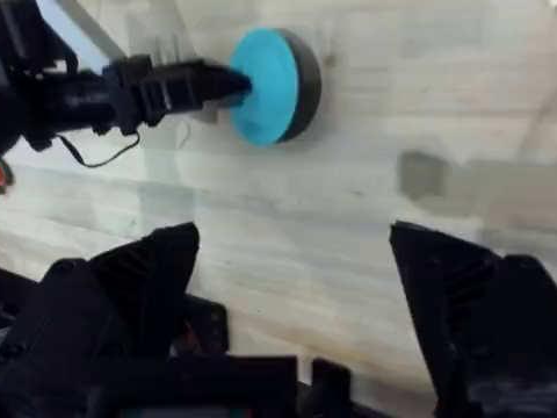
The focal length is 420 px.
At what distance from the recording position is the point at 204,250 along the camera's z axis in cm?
55.0

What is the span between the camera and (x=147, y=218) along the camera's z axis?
0.601 metres

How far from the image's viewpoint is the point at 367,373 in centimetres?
45.5

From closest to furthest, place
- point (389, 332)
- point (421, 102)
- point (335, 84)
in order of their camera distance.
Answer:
point (421, 102) → point (335, 84) → point (389, 332)

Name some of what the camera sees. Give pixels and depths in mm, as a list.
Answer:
- turquoise plate [261,85]: 427 mm

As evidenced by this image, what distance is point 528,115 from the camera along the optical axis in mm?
318

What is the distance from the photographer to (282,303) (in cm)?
49.9

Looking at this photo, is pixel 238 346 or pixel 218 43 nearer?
pixel 218 43

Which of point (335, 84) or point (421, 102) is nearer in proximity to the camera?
point (421, 102)

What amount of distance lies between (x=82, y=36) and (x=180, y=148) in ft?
0.580

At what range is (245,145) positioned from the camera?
18.77 inches

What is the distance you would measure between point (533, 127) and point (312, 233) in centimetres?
22.6

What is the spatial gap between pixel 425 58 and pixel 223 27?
223mm

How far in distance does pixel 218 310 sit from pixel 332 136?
0.894ft

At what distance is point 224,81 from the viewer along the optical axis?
418mm

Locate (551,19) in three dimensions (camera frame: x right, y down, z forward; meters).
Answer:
(0.197, -0.137, 0.297)

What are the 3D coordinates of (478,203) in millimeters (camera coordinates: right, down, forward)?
(169, -4, 353)

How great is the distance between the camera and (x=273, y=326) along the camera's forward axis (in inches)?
20.27
